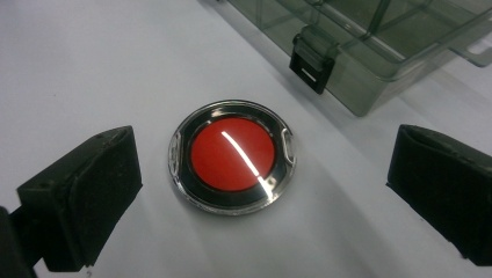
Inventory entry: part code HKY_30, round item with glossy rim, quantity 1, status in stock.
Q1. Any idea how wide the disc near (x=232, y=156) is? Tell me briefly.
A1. About 6 centimetres.

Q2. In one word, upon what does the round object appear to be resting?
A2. Table

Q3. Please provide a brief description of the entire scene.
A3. A round, flat object with a red centre and a shiny metallic rim lies on a plain white tabletop between two black gripper fingers. Part of a translucent greenish-grey plastic container with a black latch is visible at the upper right.

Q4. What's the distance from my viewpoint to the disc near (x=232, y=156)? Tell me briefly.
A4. The disc near (x=232, y=156) sits about 12 centimetres away.

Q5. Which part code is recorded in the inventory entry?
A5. Part code HKY_30

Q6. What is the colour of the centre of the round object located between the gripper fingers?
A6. The centre of the round object is red.

